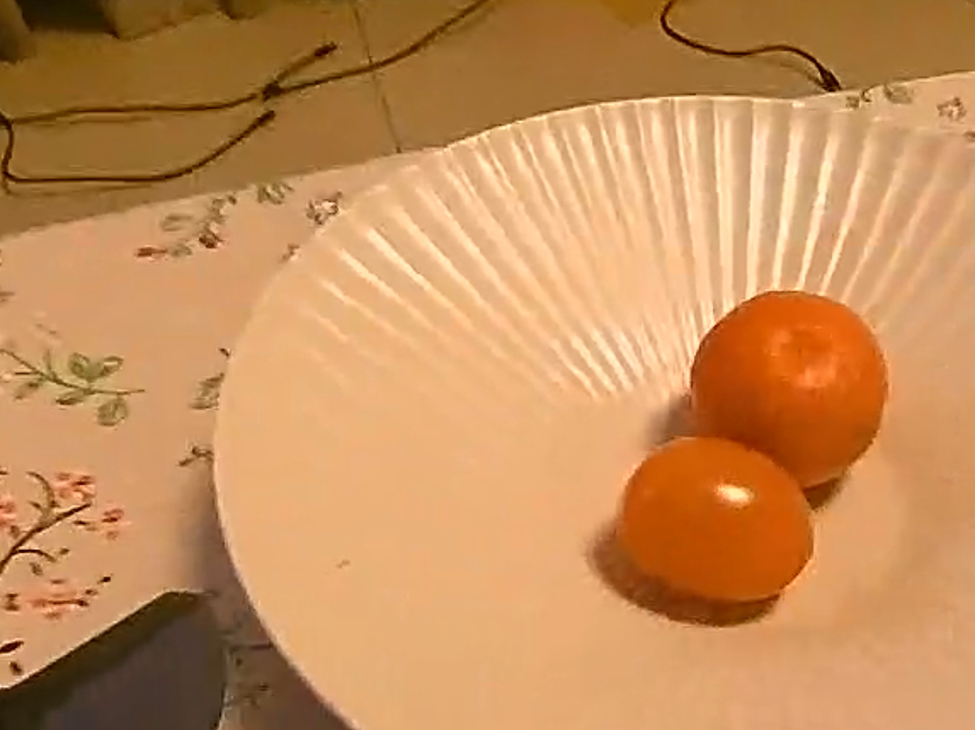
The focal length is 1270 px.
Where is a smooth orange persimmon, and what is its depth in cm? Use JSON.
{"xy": [786, 375], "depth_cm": 25.2}
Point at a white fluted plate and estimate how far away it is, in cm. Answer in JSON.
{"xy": [446, 390], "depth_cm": 26.8}
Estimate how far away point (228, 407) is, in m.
0.232
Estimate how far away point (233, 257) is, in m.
0.328
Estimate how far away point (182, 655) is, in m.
0.127
